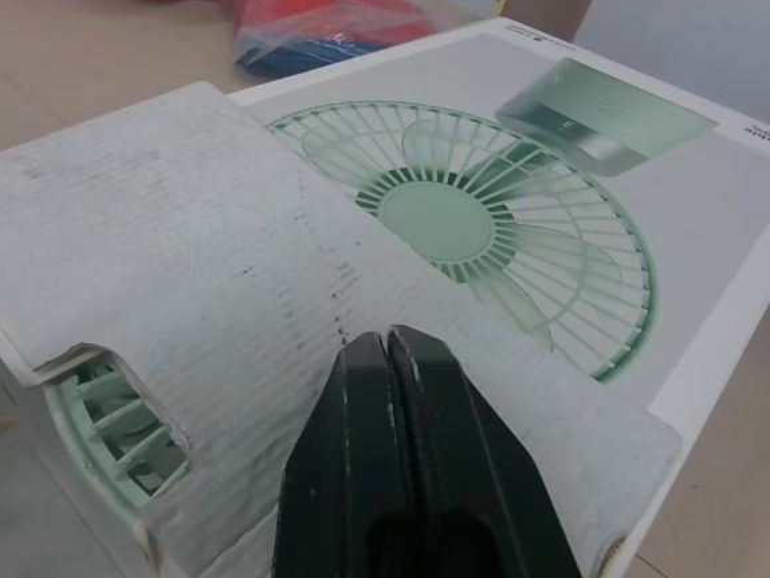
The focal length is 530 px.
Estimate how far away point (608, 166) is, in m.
0.165
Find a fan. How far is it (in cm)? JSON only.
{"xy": [518, 225], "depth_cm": 14.0}
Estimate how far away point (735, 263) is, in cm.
14.4
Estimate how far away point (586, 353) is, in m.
0.115
